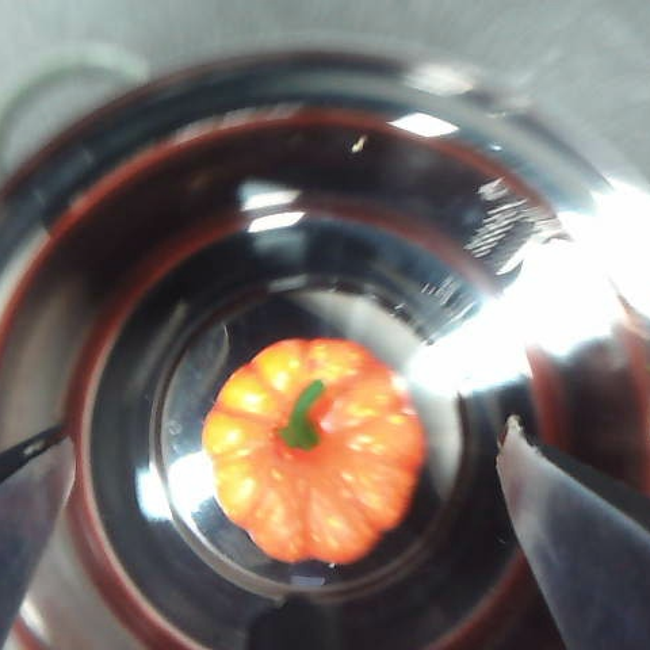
Where in the image do you see the pumpkin, and how far from the camera (in centimeters)?

<313, 450>, 19.4 centimetres

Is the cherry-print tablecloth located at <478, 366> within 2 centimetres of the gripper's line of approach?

Can't see any cherry-print tablecloth.

